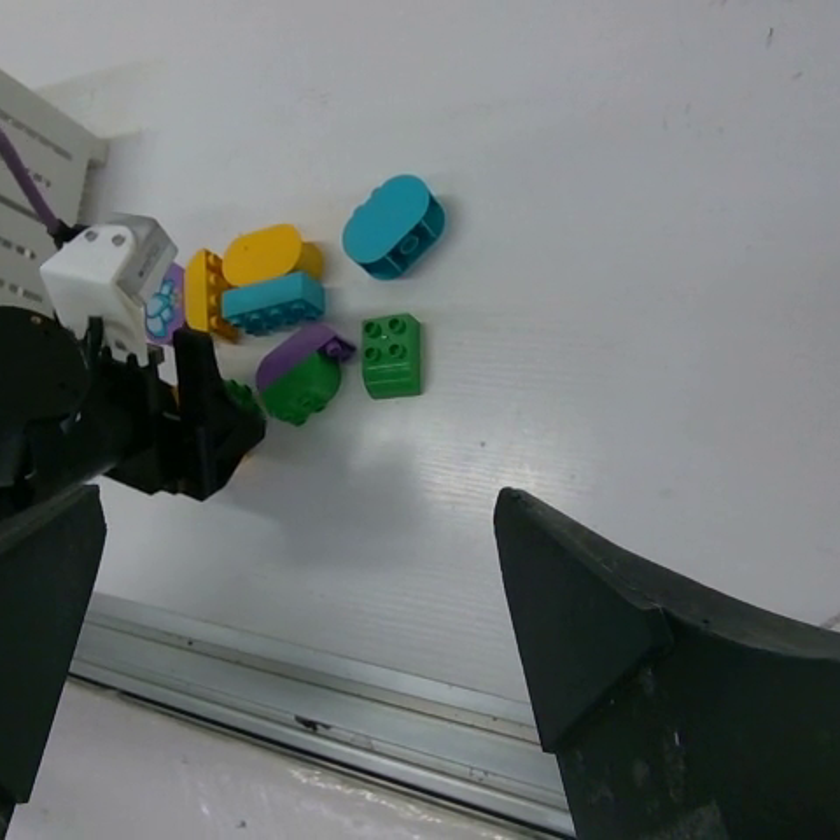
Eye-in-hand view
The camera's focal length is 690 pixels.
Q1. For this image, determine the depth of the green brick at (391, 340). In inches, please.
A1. Close to 16.4 in.

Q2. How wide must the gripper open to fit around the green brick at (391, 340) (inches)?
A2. The green brick at (391, 340): about 1.4 in.

